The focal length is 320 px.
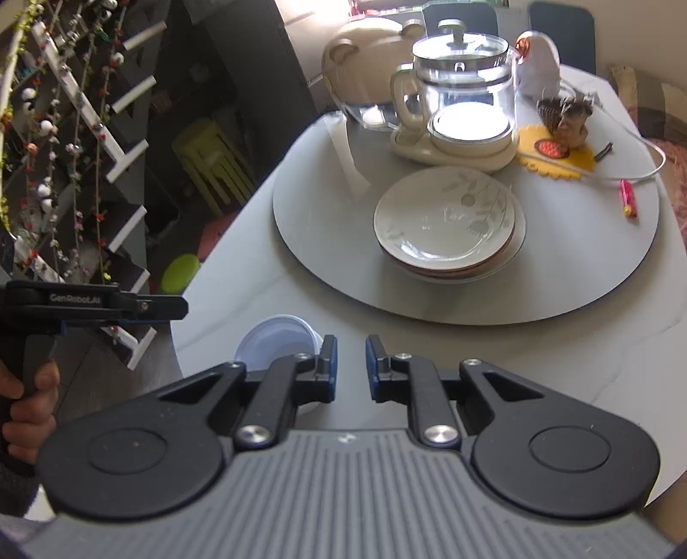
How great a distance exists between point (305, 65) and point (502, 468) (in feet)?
5.161

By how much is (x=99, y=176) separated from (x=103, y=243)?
269 millimetres

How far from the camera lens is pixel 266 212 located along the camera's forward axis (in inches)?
23.54

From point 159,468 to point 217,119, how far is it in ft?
7.847

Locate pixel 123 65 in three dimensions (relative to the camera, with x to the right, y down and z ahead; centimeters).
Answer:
(-107.7, -95.8, 101.3)

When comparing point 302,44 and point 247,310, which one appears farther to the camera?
point 302,44

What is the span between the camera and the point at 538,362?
29.6cm

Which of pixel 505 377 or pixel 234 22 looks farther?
pixel 234 22

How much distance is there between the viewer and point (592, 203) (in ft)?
1.233

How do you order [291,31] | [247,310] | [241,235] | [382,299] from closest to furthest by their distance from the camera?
[382,299] < [247,310] < [241,235] < [291,31]

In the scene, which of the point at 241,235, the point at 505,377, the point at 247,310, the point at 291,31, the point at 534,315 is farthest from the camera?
the point at 291,31

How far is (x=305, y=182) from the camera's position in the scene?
59.5cm

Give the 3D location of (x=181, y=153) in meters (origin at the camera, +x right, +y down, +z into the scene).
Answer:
(-0.875, -0.589, 1.442)

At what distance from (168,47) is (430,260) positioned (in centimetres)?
213.9

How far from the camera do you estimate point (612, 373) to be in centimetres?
25.1

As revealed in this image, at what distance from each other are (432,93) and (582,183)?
28.3cm

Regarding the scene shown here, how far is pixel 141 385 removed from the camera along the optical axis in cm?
125.9

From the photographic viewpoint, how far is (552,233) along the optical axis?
1.213ft

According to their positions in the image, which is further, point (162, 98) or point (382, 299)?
point (162, 98)

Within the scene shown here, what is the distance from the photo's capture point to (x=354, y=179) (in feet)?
1.819

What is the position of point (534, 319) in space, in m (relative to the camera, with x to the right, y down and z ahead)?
(0.210, 0.060, 0.313)

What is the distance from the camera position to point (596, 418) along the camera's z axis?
1.93 inches

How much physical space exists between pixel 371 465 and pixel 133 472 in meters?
0.043
